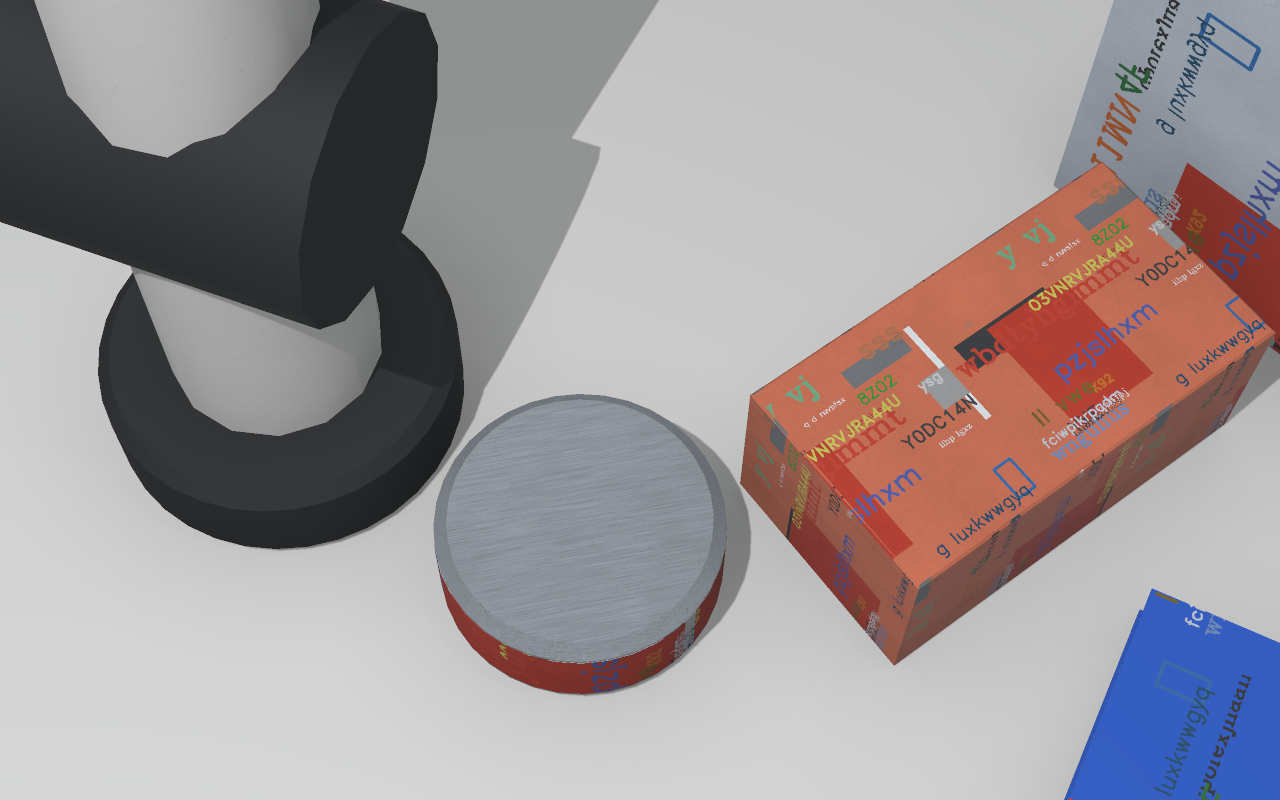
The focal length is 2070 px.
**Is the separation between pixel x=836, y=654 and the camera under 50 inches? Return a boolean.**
True

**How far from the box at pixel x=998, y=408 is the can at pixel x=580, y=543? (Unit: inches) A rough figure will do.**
Just about 5 inches.

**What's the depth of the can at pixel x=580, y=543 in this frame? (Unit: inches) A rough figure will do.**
Depth: 23 inches.

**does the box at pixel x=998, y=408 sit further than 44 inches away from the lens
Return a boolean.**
False

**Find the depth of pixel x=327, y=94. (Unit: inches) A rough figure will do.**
Roughly 19 inches.

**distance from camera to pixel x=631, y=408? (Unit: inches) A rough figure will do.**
24 inches from the camera.

